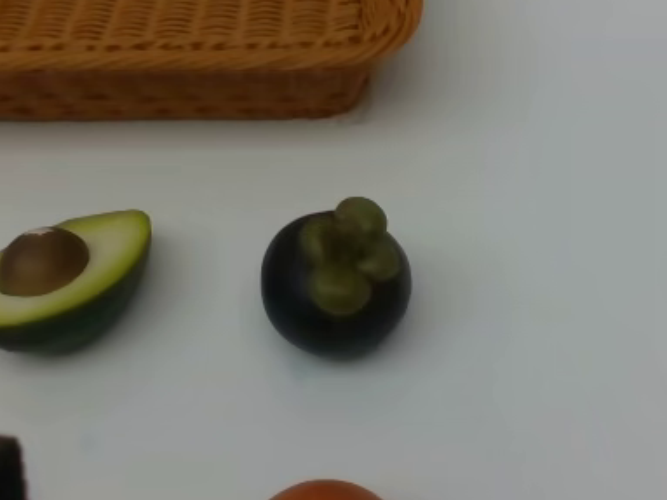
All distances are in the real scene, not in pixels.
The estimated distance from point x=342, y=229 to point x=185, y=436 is 10.7 centimeters.
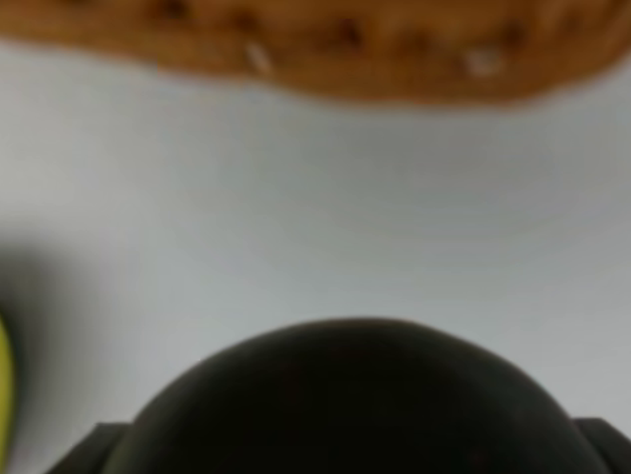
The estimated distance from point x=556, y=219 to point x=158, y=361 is 11.2 centimeters.
